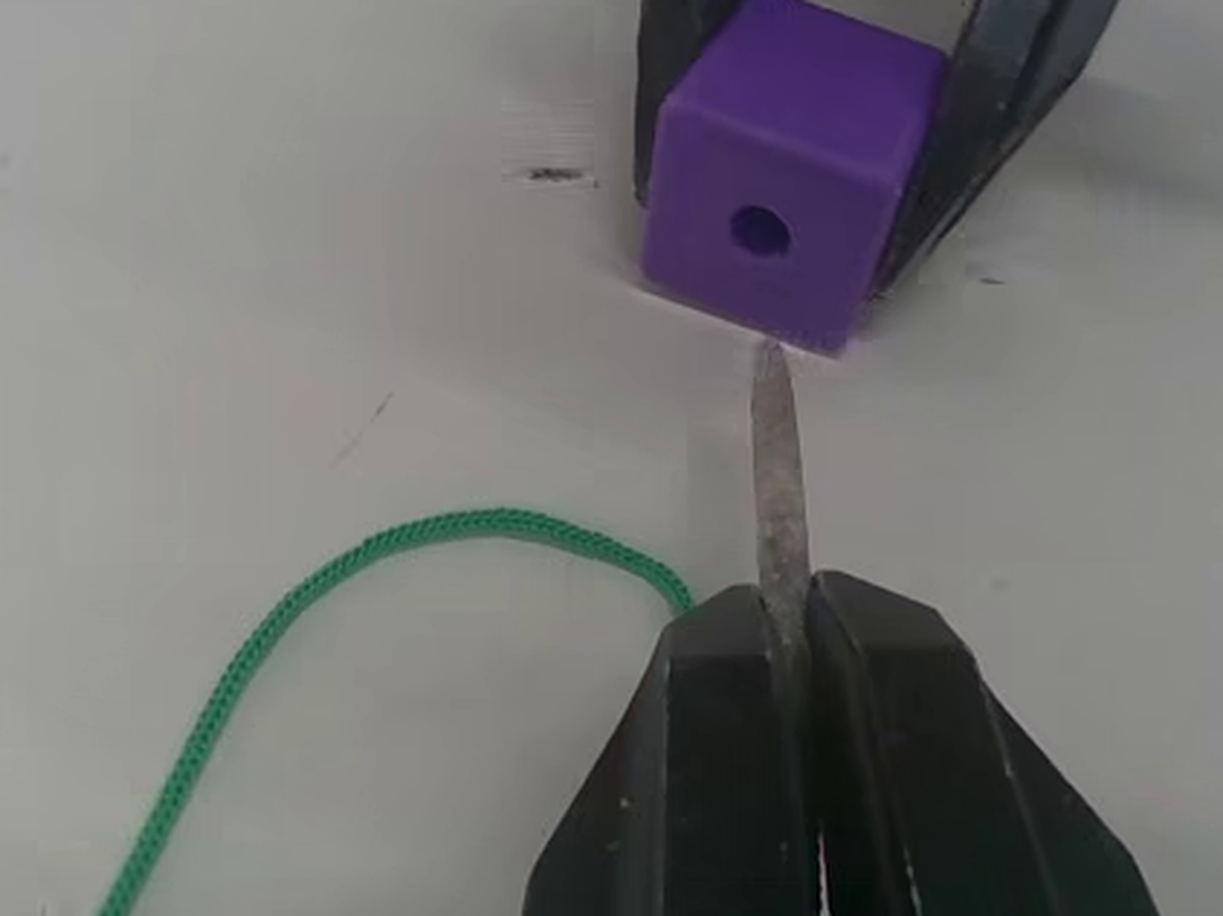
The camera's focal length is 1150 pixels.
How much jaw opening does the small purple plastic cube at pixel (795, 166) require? approx. 3.2cm
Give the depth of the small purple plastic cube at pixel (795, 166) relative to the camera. approx. 14.3cm
